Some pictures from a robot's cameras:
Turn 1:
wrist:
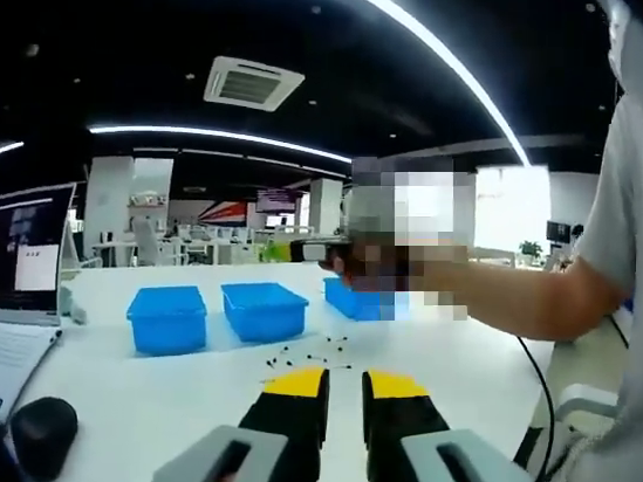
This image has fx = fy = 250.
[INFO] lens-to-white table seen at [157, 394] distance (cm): 17
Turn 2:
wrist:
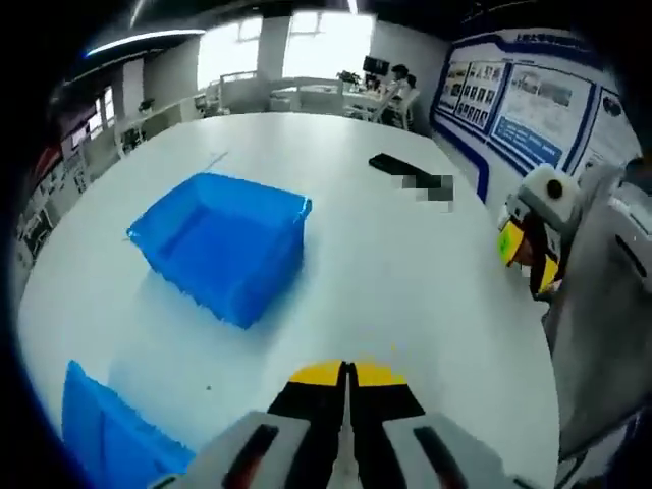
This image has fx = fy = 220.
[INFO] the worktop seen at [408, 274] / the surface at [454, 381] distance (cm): 12
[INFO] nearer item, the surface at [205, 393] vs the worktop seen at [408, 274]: surface at [205, 393]
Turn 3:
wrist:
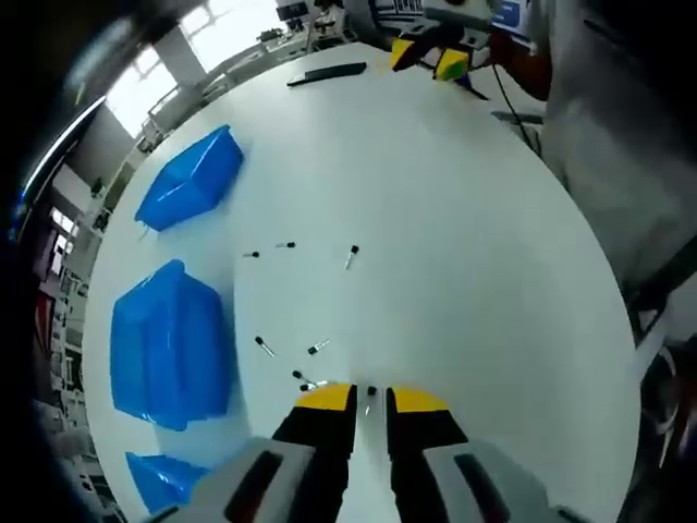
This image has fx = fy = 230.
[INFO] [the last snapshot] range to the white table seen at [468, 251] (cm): 15
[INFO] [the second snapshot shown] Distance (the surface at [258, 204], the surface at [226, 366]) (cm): 16
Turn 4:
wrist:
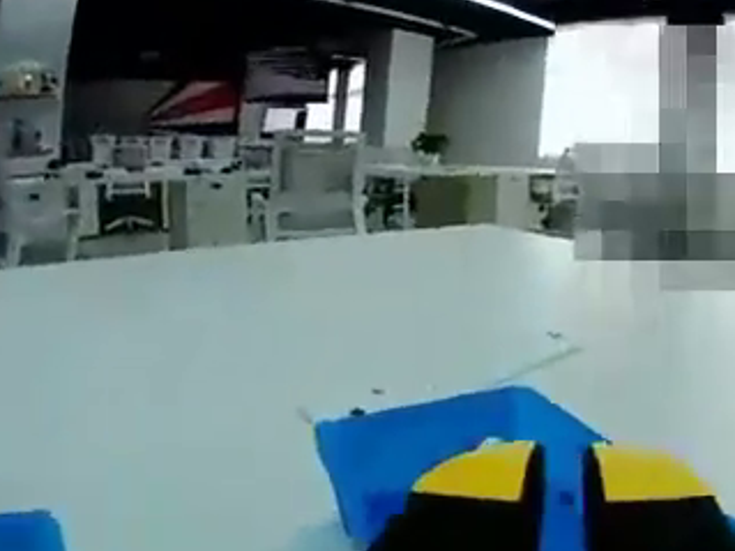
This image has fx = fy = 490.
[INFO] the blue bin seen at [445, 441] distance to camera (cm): 25
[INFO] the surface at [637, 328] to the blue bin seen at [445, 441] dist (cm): 33
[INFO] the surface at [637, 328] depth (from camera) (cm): 46
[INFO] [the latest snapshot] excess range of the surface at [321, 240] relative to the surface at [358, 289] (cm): 28
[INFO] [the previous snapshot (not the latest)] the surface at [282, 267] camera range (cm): 17
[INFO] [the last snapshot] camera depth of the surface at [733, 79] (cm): 325
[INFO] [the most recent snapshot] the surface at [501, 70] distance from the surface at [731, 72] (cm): 285
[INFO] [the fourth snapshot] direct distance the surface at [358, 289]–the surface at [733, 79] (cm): 459
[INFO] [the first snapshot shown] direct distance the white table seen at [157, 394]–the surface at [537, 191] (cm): 518
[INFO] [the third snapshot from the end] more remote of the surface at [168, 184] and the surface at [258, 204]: surface at [168, 184]
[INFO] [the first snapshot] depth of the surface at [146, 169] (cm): 321
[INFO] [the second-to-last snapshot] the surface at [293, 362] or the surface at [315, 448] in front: surface at [315, 448]
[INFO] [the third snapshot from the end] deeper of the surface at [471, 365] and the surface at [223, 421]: surface at [471, 365]
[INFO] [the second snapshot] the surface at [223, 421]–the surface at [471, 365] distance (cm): 22
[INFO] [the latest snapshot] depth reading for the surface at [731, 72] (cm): 326
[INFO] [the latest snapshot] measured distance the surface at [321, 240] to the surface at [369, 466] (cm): 71
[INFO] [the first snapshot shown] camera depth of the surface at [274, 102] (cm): 257
